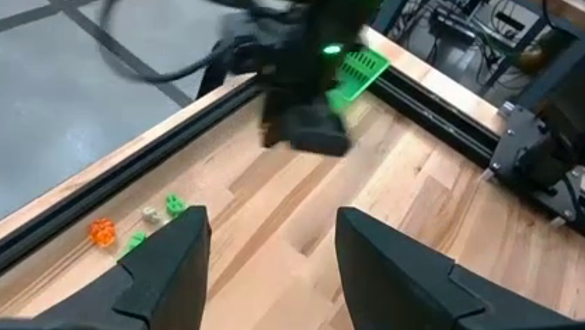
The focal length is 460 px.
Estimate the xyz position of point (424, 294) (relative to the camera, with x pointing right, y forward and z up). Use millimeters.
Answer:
(19, 71, -19)

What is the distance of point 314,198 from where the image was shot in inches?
21.14

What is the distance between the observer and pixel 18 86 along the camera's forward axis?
156.8 cm

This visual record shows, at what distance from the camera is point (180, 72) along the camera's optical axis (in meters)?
1.96

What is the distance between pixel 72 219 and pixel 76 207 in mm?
12

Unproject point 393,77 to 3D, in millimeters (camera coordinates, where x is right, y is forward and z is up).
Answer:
(159, 753, 141)

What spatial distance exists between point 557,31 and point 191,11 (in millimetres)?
1622

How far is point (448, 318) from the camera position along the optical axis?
0.215ft

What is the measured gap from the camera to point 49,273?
0.37 meters

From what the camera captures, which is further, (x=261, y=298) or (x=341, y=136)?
(x=261, y=298)

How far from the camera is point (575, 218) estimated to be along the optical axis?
26.10 inches

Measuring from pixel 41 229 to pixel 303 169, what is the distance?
0.994 ft

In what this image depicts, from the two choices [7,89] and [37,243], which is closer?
[37,243]

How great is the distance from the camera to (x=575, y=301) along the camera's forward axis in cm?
58.6

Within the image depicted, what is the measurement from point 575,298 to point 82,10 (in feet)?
6.97

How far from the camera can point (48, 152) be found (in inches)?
56.76

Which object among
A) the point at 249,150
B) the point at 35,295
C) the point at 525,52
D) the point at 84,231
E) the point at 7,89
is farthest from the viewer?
the point at 525,52

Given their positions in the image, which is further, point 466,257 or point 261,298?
point 466,257

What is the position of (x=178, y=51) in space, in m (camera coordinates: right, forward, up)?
(-0.535, 2.063, 0.532)

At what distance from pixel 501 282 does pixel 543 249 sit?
0.11 metres

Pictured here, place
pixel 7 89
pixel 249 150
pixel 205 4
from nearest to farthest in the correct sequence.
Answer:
1. pixel 249 150
2. pixel 7 89
3. pixel 205 4

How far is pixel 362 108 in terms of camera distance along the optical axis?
69.1 cm

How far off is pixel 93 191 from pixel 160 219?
0.231 feet
